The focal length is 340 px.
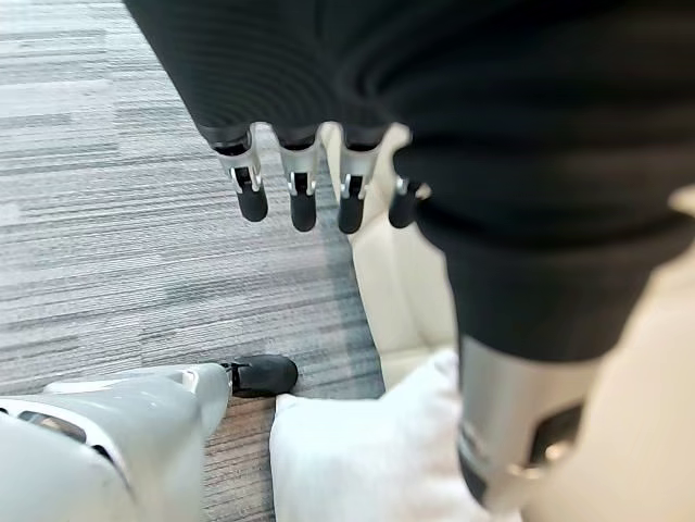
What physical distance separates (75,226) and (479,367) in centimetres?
73.1

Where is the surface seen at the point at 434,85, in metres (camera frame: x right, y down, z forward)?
(0.011, -0.028, 0.048)

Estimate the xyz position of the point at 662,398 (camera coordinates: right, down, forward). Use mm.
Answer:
(225, 86, 248)

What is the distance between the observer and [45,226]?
57.5 cm

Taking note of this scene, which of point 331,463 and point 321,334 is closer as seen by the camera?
point 331,463

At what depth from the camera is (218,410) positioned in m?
0.428

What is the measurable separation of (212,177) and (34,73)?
395 mm

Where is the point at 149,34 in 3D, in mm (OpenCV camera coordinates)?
(-38, -46, 63)

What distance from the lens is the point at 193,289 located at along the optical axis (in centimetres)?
59.4

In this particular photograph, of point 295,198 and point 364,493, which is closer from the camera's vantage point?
point 295,198

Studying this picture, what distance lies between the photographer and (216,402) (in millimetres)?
410

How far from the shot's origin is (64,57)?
25.92 inches

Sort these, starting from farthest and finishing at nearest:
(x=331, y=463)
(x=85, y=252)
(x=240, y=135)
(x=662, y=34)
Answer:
1. (x=85, y=252)
2. (x=331, y=463)
3. (x=240, y=135)
4. (x=662, y=34)

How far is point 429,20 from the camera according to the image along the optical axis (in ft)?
0.144

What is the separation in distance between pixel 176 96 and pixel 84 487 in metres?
0.751

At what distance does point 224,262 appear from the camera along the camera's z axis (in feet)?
2.017

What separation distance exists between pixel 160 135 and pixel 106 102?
0.393 feet

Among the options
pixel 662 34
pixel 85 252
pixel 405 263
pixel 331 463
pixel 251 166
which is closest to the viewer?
pixel 662 34

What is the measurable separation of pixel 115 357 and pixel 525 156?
2.170 feet

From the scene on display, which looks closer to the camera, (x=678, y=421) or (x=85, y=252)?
(x=678, y=421)

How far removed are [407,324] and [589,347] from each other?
43.2 centimetres

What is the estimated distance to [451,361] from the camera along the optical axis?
273 mm

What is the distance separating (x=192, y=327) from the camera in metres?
0.579
